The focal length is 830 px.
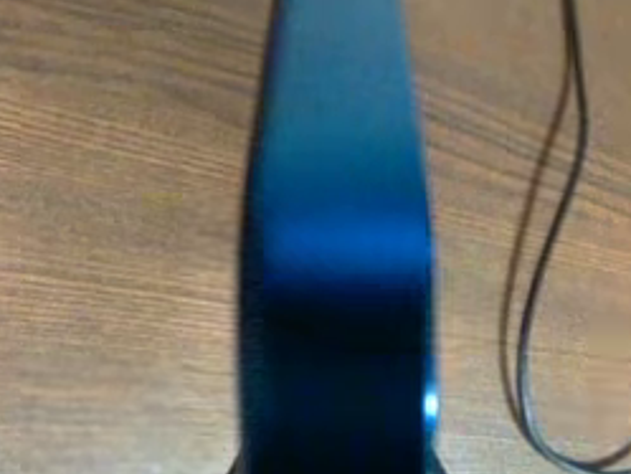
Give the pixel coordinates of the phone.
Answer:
(340, 216)

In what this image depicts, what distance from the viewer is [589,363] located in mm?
418

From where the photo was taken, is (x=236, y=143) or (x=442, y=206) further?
(x=442, y=206)

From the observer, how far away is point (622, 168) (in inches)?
16.91

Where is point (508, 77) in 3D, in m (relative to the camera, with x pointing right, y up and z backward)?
(0.091, 0.075, -0.380)

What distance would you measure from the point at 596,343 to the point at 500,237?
9.0cm

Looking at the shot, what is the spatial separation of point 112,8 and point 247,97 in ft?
0.19

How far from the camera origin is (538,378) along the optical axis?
397 millimetres

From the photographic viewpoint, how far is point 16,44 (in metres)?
0.26

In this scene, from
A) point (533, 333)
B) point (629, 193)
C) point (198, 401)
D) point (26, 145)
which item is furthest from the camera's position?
point (629, 193)

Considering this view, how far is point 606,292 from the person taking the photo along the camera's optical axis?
42.5 cm

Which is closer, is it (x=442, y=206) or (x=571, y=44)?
(x=442, y=206)

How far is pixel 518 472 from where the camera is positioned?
1.281 ft

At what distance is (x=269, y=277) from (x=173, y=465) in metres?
0.25

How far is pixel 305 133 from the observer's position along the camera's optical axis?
6.2 cm

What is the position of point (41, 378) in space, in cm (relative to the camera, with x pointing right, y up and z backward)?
(-8.6, -4.4, -26.7)

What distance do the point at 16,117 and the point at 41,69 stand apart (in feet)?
0.06

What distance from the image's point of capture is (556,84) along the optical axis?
400mm
